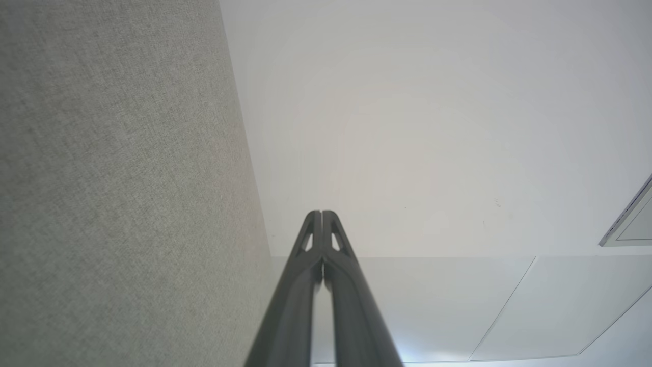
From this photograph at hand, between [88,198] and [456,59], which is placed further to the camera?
[456,59]

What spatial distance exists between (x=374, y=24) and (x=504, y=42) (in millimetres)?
227

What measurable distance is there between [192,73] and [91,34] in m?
0.107

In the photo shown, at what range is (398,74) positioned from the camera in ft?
1.458

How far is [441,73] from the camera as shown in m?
0.437

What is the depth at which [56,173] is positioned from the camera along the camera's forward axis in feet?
0.389

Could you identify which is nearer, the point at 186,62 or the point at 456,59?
the point at 186,62

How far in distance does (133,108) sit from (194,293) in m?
0.172

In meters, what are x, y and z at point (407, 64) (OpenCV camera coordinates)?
(0.152, -0.193, 0.436)

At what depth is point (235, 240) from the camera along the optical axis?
336mm

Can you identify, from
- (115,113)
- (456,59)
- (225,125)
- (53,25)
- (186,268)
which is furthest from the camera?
(456,59)

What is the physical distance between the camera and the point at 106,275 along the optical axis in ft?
0.478

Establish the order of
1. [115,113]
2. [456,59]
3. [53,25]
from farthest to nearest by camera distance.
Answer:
[456,59]
[115,113]
[53,25]

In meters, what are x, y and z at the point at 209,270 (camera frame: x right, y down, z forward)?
(-0.118, 0.101, 0.263)

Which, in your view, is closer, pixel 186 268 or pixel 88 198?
pixel 88 198

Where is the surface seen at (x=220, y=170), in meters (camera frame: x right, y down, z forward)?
(-0.119, -0.005, 0.295)

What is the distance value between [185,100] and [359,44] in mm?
318

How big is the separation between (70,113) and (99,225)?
64mm

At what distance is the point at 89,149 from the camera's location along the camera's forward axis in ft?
0.445

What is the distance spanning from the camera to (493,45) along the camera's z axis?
416mm

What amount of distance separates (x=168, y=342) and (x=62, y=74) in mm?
205

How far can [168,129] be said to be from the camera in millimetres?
202

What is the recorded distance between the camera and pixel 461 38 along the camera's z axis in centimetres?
41.3
